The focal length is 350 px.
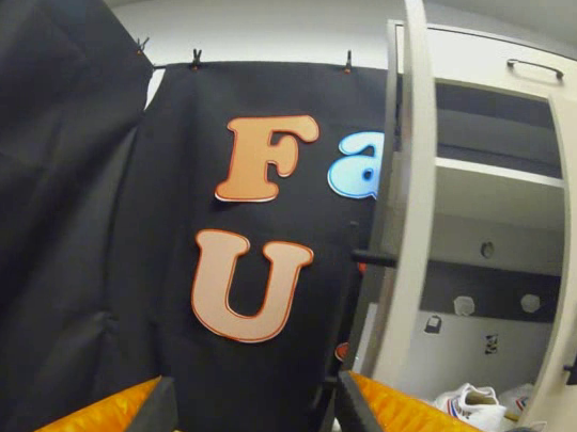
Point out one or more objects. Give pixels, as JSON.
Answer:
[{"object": "shoes", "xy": [474, 404]}]

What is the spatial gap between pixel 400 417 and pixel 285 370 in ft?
2.64

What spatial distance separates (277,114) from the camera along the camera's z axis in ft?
3.22

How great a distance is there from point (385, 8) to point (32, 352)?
2.31m

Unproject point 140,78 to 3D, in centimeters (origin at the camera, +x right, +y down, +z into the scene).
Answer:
(-46.2, -51.0, 94.1)

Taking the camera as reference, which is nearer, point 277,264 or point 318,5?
point 277,264

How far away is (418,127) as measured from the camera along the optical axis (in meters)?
0.20

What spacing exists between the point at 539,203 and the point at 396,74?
0.35 metres

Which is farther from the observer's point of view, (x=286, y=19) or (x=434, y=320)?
(x=286, y=19)

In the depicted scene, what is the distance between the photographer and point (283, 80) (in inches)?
40.00

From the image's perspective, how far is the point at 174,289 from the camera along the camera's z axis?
892mm

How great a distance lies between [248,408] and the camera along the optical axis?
0.81 metres

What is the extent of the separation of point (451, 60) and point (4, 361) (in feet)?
3.46

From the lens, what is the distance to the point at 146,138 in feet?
3.08

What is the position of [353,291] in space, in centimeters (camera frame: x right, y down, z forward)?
(16.0, 20.8, 80.6)

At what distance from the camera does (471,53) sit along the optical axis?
462 millimetres

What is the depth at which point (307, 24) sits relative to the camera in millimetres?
1661

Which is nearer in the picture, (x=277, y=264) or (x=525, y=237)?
(x=525, y=237)
